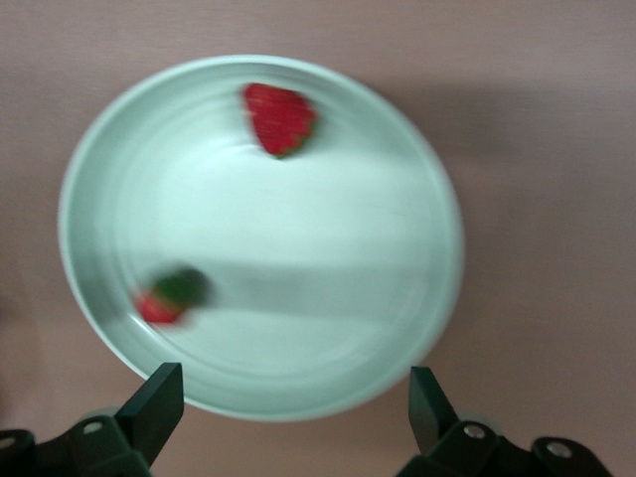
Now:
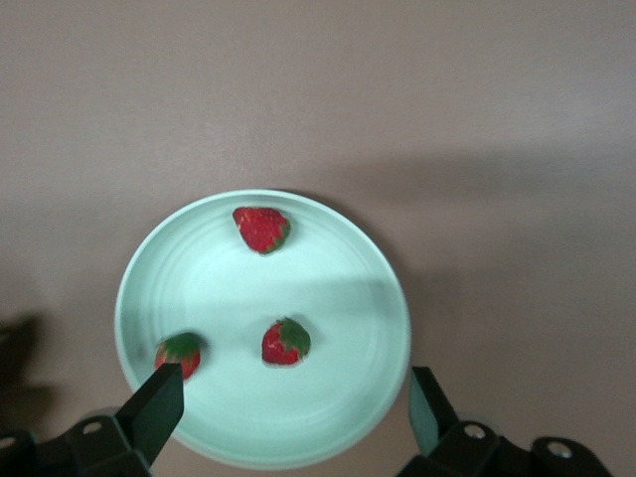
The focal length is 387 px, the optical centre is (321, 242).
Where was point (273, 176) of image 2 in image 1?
[305, 43]
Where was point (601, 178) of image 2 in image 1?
out of view
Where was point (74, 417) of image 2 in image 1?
[11, 344]
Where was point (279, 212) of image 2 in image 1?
[308, 100]
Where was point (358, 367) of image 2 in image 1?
[382, 322]
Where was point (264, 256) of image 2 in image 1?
[281, 161]
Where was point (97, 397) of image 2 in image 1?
[42, 322]
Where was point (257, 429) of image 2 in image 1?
[246, 382]
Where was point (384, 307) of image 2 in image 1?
[433, 253]
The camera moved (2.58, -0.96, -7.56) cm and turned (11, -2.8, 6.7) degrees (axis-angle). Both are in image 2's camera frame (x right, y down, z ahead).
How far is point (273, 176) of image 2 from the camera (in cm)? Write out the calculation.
Match in image 1: (305, 43)
Lens distortion: small
With the camera's turn undone = (305, 43) rotated by (-11, 2.8, -6.7) degrees = (307, 131)
Disparity in y = 131 - 176 = -45 px
Pixels from centre = 131 - 242 = -111 px
Depth = (focal length * move down - pixels from centre * move ahead) / disparity = (387 * (-0.96) - (-111) * (-7.56)) / (-45) = (-371.52 - 839.16) / (-45) = -1210.68 / (-45) = 26.9 cm
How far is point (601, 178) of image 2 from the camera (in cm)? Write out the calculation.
Match in image 1: out of view, so can't triangulate
Estimated depth ~ 25.7 cm
